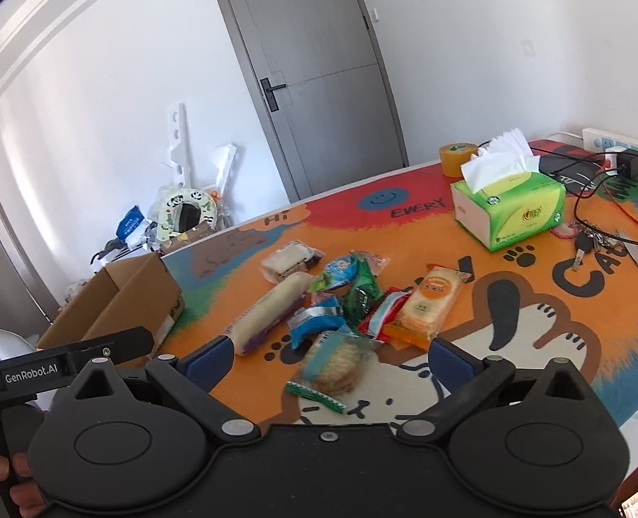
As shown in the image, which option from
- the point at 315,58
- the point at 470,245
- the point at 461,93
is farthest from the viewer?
the point at 315,58

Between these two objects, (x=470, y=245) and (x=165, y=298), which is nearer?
(x=470, y=245)

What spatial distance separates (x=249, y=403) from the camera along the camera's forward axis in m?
0.266

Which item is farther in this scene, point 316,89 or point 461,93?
point 316,89

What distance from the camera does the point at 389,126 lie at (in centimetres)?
192.8

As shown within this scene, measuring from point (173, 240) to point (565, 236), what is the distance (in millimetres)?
1915

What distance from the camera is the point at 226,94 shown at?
1.712 m

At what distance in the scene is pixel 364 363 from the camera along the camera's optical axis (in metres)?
0.269

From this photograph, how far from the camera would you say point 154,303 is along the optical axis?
14.84 inches

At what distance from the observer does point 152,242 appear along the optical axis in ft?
5.857

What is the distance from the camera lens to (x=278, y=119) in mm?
1835

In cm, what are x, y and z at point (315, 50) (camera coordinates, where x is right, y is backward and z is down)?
(-3.4, -163.8, -131.9)

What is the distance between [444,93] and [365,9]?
0.960m

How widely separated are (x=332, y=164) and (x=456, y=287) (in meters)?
1.867

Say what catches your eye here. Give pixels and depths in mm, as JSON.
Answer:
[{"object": "round cracker pack", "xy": [333, 369], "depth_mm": 246}, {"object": "tissue box", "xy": [506, 204], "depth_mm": 301}]

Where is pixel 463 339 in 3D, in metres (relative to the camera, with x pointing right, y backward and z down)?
(0.130, -0.252, 0.073)

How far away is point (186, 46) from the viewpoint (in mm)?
1505

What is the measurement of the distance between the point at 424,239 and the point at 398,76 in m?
1.615
